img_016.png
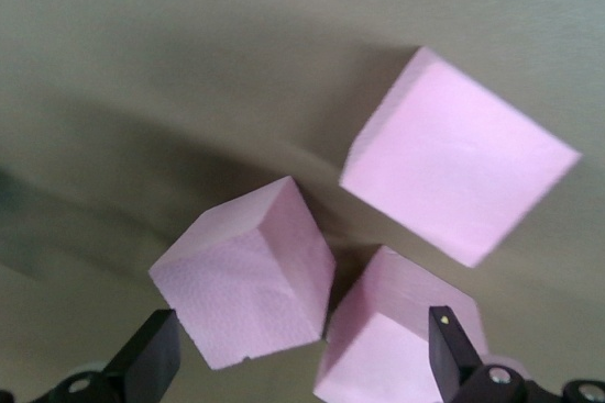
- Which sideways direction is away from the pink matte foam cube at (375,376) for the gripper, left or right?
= left
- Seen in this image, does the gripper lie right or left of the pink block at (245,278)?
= right
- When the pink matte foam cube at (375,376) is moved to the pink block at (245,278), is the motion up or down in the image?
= up
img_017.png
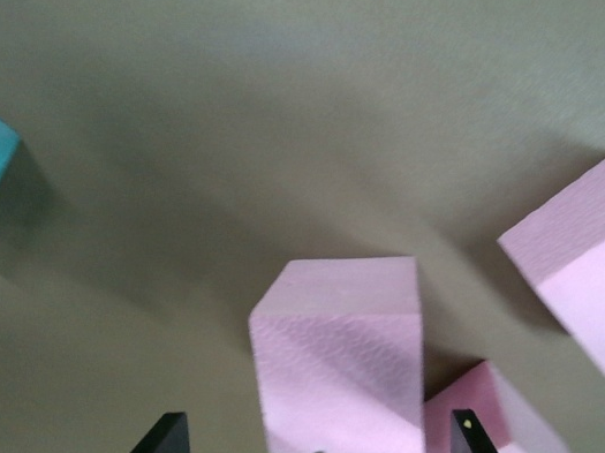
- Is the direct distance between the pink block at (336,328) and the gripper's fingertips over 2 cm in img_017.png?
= Yes
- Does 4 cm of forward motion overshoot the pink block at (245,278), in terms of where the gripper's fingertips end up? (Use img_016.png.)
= Yes
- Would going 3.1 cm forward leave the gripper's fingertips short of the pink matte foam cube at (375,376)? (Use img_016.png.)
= No
